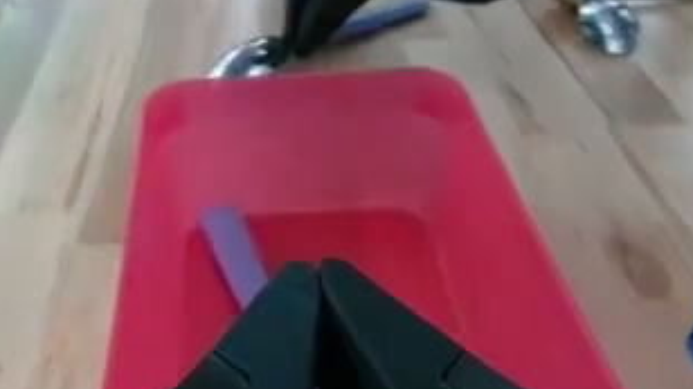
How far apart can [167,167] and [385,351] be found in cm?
23.1

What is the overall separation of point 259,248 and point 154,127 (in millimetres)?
69

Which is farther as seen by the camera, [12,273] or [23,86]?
[23,86]

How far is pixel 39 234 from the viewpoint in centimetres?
31.3

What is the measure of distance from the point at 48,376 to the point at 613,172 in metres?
0.27

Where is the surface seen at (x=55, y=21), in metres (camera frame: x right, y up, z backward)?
(-0.199, 0.118, -0.473)

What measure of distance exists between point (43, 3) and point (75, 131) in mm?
172

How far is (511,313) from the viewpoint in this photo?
0.25 metres

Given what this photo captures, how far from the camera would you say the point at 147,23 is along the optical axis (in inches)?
18.65

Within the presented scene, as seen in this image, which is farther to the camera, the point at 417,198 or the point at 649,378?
the point at 417,198

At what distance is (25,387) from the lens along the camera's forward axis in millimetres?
253

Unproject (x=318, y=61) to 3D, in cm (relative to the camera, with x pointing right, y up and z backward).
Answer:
(-1.8, 8.1, -44.1)

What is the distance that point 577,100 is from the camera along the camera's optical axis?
41.5 cm

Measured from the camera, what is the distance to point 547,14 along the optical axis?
0.50 meters

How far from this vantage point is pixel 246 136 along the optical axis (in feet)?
1.00

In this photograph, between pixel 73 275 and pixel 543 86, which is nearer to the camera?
pixel 73 275

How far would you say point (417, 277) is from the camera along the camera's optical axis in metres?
0.30
